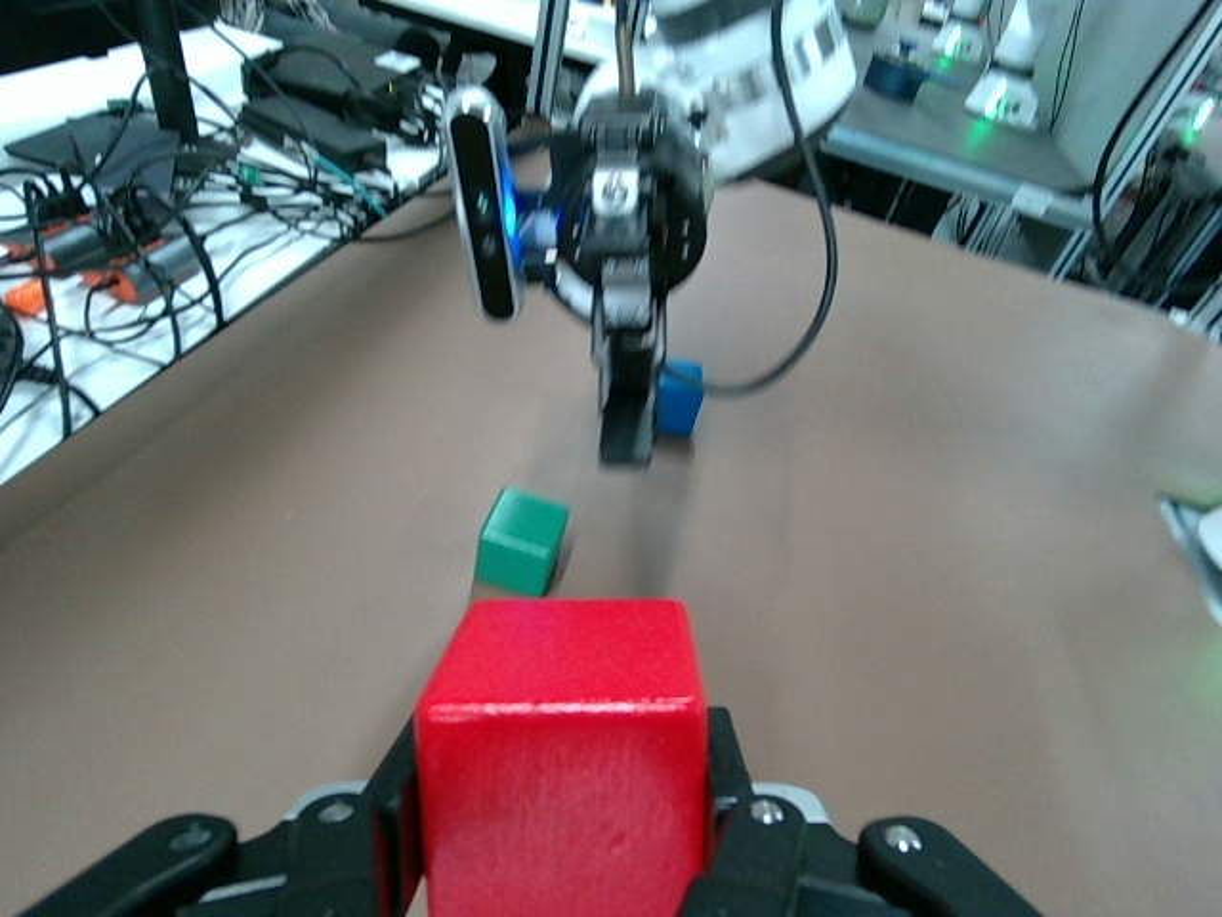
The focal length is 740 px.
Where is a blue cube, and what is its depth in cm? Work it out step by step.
Location: (678, 400)
Edge pixels: (676, 436), (684, 360)
Span in pixels = sqrt((684 - 676)^2 + (436 - 360)^2) = 76 px
True span: about 7.1 cm
Depth = focal length * true span / span in pixels = 740 * 7.1 / 76 = 69.1 cm
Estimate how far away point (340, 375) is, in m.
0.66
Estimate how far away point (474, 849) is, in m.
0.12
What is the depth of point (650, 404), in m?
0.40
